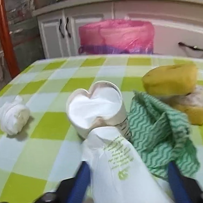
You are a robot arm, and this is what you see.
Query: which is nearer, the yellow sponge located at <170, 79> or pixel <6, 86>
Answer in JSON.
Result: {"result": "yellow sponge located at <170, 79>"}
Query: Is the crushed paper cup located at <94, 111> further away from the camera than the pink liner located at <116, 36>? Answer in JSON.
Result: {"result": false}
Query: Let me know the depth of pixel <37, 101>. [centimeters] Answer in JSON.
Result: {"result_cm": 29.5}
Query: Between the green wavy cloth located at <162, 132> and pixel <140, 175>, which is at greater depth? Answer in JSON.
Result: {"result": "green wavy cloth located at <162, 132>"}
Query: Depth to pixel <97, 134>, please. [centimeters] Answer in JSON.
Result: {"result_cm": 12.8}
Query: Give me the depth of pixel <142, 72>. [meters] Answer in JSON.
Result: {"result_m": 0.336}
